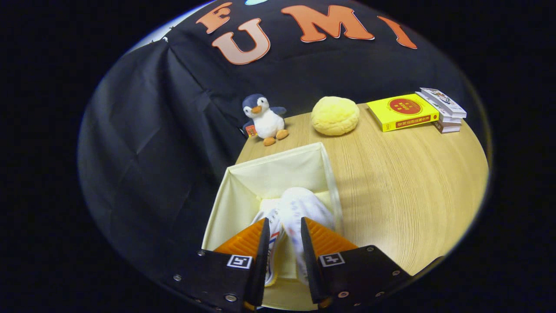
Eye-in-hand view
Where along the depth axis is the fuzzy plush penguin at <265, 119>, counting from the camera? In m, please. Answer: It's about 0.514 m away.
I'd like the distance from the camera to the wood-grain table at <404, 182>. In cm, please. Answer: It's 25.0 cm away.
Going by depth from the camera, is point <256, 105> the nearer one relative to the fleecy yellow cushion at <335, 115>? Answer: nope
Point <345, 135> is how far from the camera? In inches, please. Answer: I'd estimate 17.0 in.
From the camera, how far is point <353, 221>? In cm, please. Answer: It's about 25.4 cm away.
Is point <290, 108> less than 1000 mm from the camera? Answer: yep
